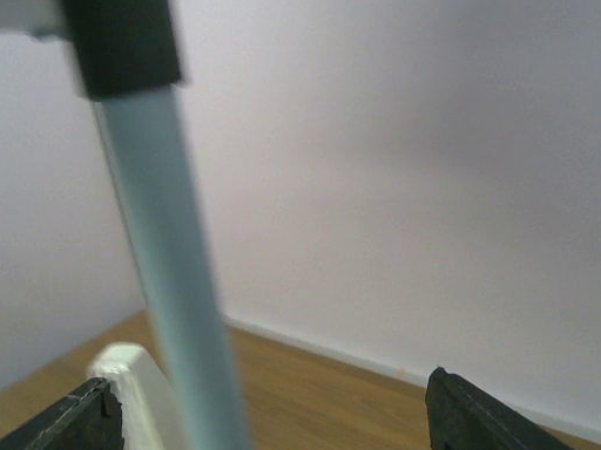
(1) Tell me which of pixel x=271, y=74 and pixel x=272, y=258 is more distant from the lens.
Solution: Pixel x=272, y=258
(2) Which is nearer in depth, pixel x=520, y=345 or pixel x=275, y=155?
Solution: Pixel x=520, y=345
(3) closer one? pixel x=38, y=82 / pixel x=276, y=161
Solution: Pixel x=276, y=161
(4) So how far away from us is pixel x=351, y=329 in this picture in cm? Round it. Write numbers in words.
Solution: Sixty-seven centimetres
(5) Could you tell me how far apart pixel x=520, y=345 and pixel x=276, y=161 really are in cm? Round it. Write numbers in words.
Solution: Thirty-eight centimetres
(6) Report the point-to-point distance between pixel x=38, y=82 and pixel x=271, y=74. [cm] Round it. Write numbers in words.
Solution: Forty-three centimetres
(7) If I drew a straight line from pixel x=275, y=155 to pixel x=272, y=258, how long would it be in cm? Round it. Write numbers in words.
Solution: Seventeen centimetres
